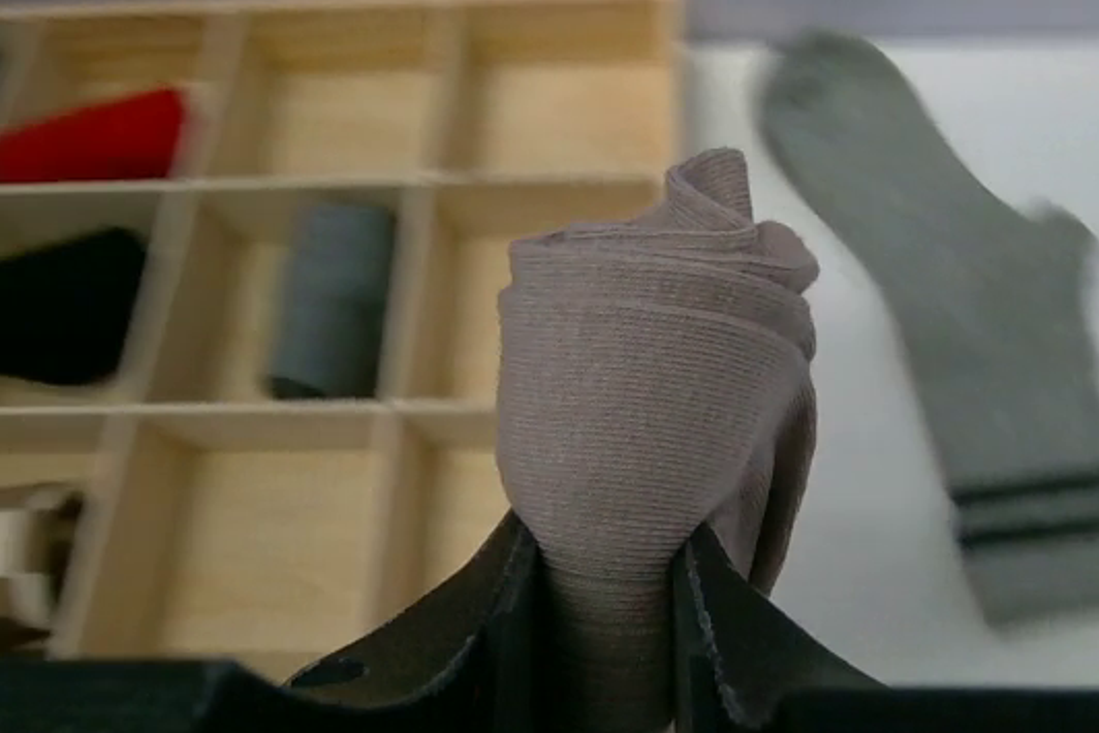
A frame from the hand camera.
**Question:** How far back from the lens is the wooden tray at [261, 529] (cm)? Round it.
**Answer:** About 35 cm.

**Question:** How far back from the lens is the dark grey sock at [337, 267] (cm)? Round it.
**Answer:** About 34 cm.

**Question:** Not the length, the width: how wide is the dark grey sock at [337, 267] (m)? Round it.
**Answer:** About 0.04 m.

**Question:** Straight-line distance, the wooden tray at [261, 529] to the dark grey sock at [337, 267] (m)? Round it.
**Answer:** About 0.12 m.

